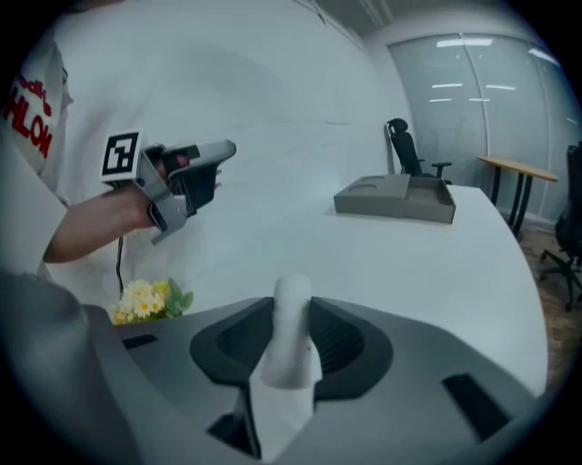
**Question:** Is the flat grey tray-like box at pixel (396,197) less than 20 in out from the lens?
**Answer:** yes

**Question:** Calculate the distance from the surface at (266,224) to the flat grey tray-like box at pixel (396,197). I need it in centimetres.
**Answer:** approx. 37.1 cm

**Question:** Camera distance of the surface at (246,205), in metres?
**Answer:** approx. 0.358 m

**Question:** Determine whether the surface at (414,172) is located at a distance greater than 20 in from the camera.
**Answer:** yes

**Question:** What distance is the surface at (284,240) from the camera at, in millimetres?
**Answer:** approx. 358 mm

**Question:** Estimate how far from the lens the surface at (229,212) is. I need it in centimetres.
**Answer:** approx. 33.0 cm

